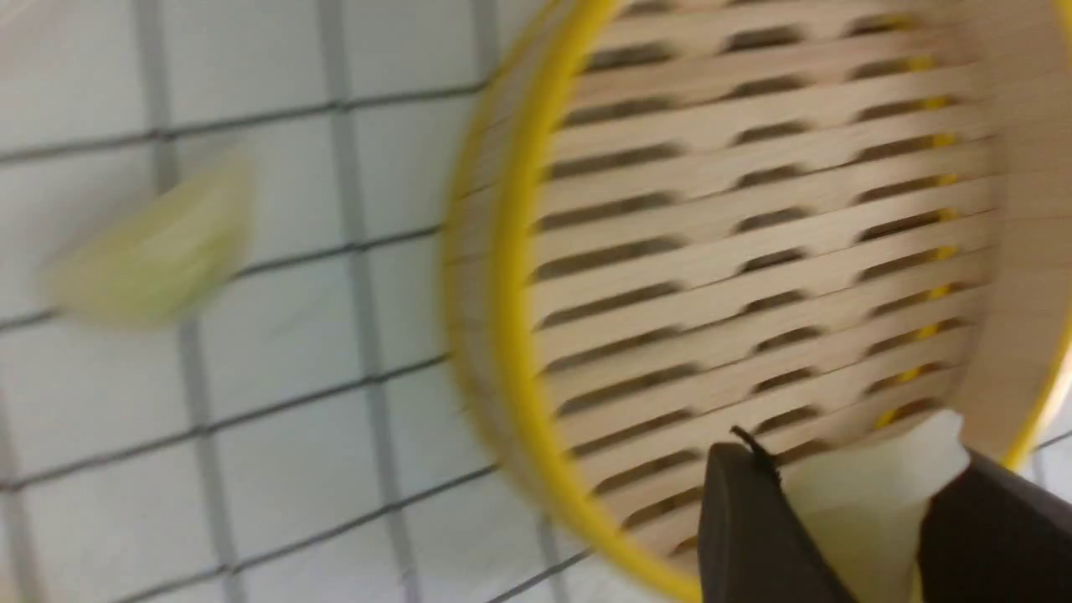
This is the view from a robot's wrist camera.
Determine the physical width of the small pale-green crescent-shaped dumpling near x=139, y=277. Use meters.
0.031 m
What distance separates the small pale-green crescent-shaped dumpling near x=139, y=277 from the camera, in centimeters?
21.6 cm
